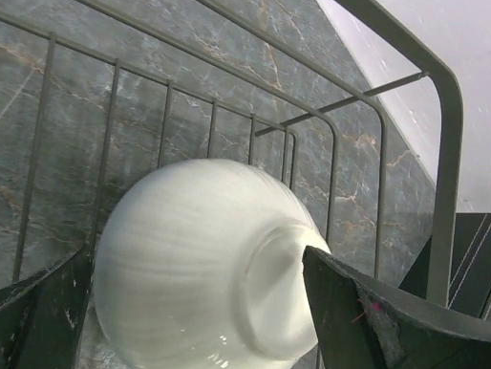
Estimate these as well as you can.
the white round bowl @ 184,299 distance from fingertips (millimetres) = 19
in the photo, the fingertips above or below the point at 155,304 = above
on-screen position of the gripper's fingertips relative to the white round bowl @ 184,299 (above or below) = above
